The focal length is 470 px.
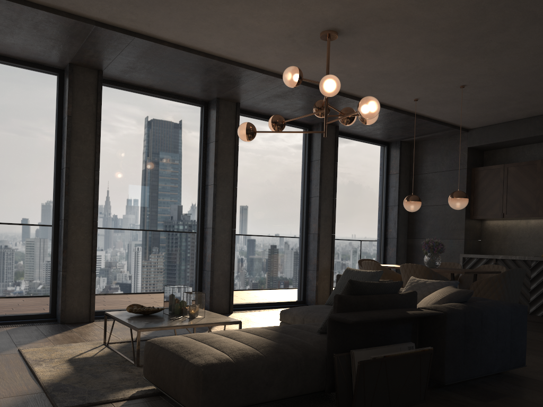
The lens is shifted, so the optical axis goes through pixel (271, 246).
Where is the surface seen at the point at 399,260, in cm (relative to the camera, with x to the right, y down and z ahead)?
(238, 26, 876)

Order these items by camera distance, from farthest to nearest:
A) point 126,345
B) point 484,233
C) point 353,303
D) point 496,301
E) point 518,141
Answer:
1. point 484,233
2. point 518,141
3. point 126,345
4. point 496,301
5. point 353,303

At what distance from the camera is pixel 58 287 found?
554 centimetres

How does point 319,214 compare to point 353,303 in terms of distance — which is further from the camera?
point 319,214

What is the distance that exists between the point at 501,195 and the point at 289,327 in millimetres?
5541

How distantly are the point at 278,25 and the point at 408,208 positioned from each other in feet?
10.1

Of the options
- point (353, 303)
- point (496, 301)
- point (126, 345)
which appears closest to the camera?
point (353, 303)

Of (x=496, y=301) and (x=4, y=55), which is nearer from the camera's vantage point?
(x=496, y=301)

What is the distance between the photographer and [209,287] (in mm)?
6496

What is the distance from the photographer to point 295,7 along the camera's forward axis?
4.05 meters

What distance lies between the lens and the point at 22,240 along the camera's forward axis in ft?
17.8

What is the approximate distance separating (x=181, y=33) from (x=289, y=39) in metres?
1.07

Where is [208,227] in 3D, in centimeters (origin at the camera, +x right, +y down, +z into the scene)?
(-88, -27, 656)

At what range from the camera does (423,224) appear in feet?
28.2

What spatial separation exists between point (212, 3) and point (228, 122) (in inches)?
103

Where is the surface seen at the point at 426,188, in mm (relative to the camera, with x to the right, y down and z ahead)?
(2824, -1060, 8554)

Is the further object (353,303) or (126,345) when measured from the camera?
(126,345)

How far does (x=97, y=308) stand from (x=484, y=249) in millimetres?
6328

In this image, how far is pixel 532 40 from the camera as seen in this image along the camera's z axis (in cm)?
452

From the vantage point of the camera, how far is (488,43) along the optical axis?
4.62 metres

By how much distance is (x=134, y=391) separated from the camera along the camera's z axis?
119 inches

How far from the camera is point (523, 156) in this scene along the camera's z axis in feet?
25.0

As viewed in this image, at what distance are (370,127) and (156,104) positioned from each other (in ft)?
11.6
